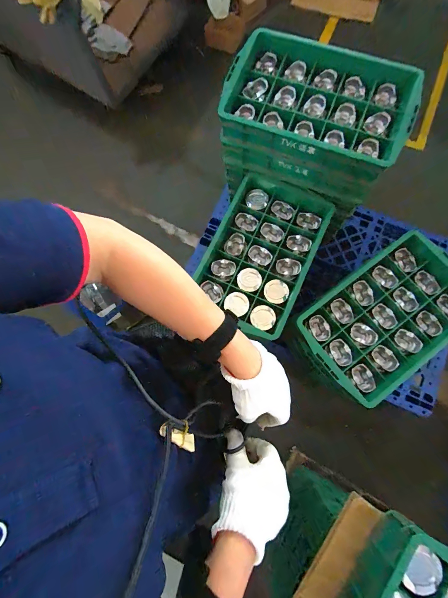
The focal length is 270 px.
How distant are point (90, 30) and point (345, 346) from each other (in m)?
1.866

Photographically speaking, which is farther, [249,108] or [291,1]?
[291,1]

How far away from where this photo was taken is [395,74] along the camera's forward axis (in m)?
0.778

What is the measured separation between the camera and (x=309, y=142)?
2.519 ft

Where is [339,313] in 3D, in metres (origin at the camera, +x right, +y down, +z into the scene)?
(0.376, 0.048, 0.882)

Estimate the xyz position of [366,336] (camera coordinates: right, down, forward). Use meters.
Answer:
(0.450, 0.119, 0.858)

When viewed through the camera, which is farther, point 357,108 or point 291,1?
point 291,1

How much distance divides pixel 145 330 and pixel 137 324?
0.013 meters

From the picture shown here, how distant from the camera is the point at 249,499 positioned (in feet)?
1.065

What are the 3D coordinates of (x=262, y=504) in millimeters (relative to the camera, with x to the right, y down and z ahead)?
(47, 251, 331)

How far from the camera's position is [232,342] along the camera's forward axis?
0.307m

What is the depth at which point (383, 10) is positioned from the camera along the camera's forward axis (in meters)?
1.643

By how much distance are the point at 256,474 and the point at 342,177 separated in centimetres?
83.1

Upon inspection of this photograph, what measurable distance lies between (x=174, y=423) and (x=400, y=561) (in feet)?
1.747

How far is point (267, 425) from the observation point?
38.8 cm

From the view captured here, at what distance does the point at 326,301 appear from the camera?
82.3cm

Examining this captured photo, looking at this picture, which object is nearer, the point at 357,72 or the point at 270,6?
the point at 357,72

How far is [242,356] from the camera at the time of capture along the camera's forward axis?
12.18 inches

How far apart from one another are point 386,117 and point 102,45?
1496mm

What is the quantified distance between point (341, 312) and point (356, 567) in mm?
610

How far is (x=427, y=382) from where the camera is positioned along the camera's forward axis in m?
1.091
